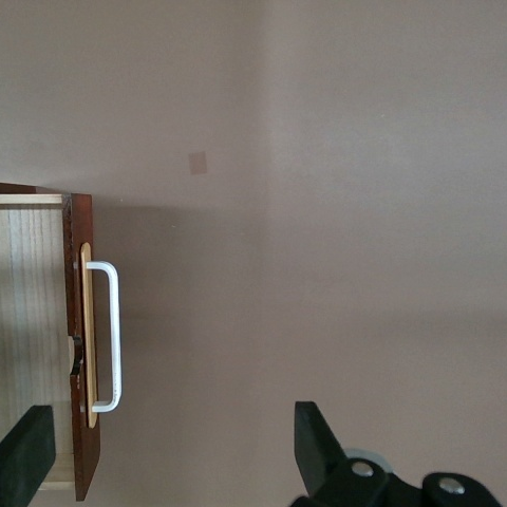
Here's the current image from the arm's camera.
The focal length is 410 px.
Sideways and up-down adjustment to point the claw at the white handle (cm)? Number only. Count right and down as positive. [-10.0, -0.2]
Distance from the jaw tips to the white handle along the approach axis (cm)? Number only. 27.5
